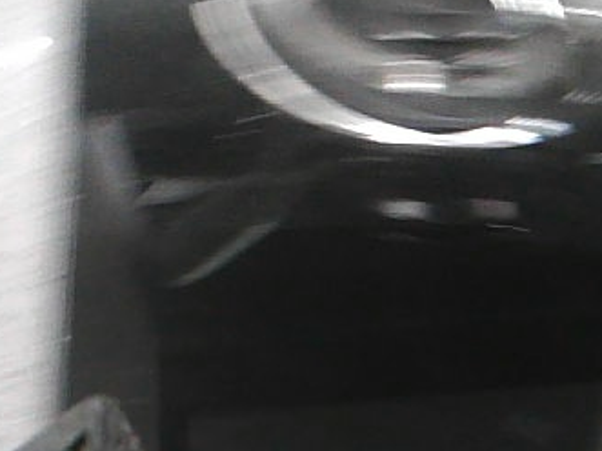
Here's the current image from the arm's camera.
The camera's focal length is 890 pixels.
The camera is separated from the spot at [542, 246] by 11.9 in.
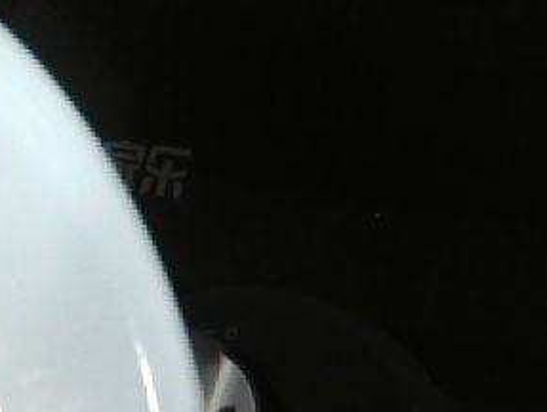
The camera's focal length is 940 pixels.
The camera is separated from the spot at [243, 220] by 9.9 in.
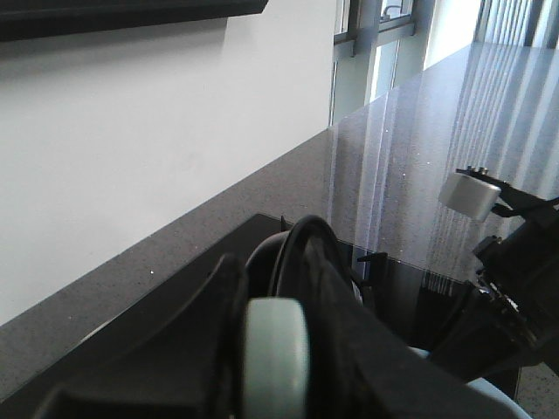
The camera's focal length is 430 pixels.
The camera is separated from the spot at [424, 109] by 51.1 in.
